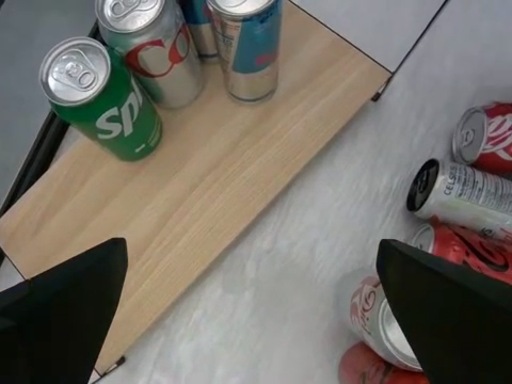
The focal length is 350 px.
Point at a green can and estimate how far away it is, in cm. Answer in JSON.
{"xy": [101, 102], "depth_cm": 24.3}
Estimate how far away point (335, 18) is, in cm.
39.9
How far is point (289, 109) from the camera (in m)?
0.340
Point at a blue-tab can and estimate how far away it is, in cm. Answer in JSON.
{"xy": [245, 19], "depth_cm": 22.3}
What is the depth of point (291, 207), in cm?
36.8
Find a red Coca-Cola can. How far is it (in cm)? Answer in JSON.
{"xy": [499, 134], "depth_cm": 29.3}
